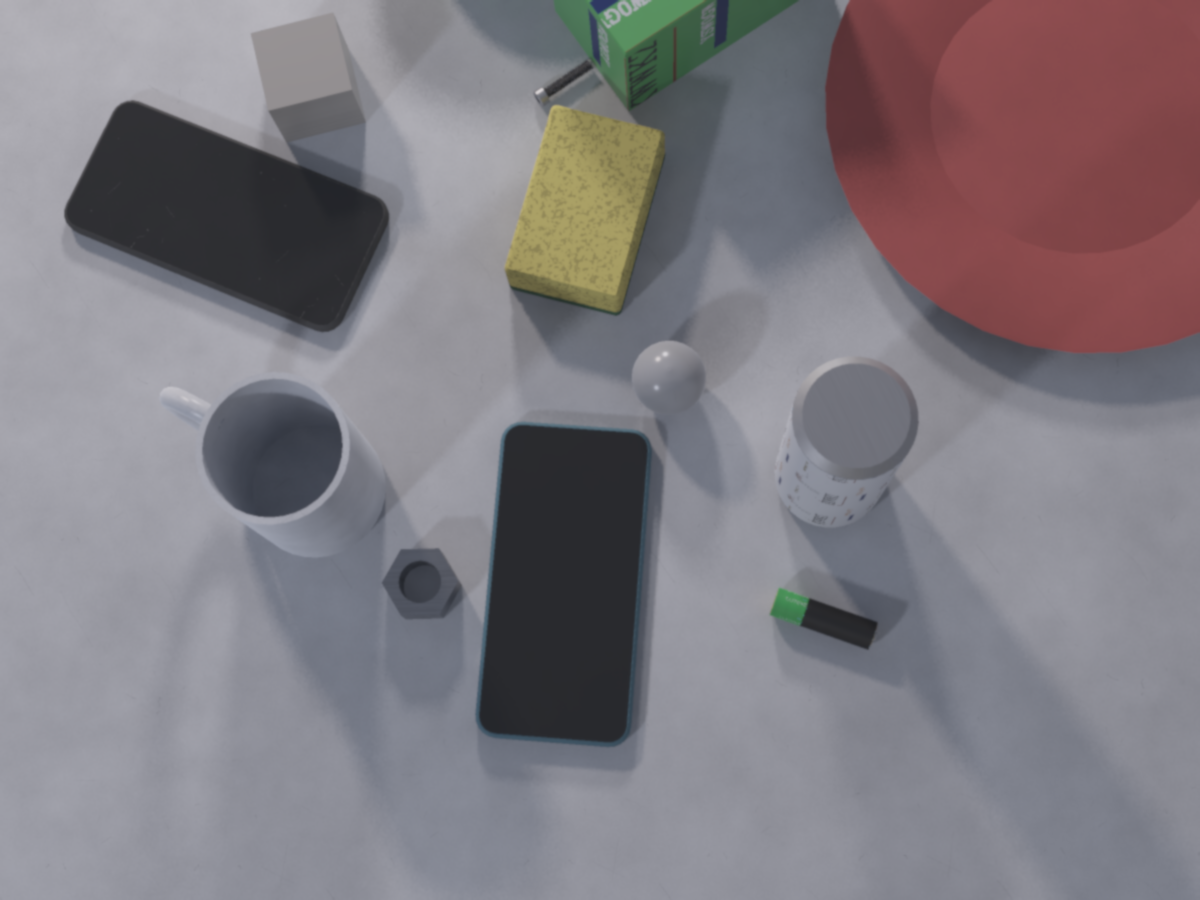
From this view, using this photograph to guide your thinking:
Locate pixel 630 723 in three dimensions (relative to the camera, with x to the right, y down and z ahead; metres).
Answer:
(0.014, 0.130, 0.846)

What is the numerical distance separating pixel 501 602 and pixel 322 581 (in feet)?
0.295

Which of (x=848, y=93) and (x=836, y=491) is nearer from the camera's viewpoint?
(x=836, y=491)

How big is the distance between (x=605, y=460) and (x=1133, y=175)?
302mm

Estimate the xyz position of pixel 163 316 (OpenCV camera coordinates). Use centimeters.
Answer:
(-22.1, -6.8, 90.3)

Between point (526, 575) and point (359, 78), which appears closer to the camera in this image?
point (526, 575)

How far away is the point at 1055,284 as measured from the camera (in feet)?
2.880

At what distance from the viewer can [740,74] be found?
0.917 m

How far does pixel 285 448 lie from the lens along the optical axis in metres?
0.882

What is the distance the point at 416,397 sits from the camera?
88.9 cm

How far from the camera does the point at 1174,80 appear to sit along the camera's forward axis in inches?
35.55

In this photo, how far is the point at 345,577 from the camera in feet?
2.862

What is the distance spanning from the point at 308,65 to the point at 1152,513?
46.8 centimetres

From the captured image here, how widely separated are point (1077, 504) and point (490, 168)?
0.338 m

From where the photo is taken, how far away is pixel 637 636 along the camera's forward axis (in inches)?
33.63

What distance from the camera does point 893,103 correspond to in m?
0.900

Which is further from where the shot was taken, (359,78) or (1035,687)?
(359,78)
